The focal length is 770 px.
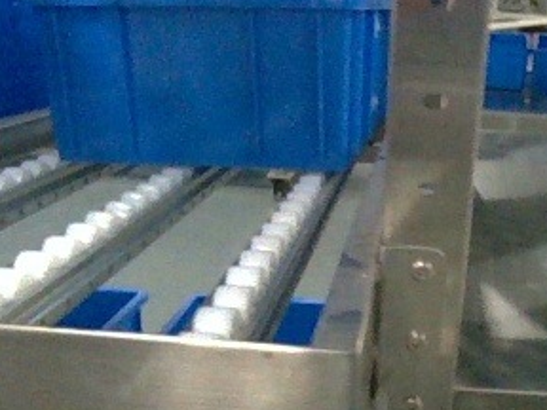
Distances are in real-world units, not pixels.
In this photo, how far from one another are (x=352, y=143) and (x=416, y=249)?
38.3 cm

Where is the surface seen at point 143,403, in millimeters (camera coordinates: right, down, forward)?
(-58, 90, 350)

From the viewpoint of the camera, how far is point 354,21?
77.4 cm

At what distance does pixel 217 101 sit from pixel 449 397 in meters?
0.430

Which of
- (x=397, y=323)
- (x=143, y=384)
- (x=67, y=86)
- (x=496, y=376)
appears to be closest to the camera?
(x=143, y=384)

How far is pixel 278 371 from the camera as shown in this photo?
33.4 centimetres

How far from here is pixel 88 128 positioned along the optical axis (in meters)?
0.851

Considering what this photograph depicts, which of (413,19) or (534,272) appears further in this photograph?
(534,272)

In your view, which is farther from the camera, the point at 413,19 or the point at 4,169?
the point at 4,169

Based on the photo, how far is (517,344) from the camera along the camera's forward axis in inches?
22.27

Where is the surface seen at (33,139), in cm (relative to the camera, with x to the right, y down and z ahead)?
(-27.4, -7.1, 95.9)

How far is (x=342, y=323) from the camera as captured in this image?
361 mm

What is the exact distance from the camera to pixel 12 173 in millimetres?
804

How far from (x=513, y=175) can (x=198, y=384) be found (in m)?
0.679

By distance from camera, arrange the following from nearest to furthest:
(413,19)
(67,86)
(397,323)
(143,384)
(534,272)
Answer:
(143,384) → (413,19) → (397,323) → (534,272) → (67,86)

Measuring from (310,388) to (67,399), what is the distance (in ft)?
0.368

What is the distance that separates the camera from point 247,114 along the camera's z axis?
801 millimetres

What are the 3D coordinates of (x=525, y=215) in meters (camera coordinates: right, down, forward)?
(0.269, 0.010, 0.807)

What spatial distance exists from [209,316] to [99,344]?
94 mm

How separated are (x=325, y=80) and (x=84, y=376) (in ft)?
1.578

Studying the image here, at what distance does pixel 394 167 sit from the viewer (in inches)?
16.78

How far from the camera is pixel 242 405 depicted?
34.1cm

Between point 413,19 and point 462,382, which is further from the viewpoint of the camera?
point 462,382
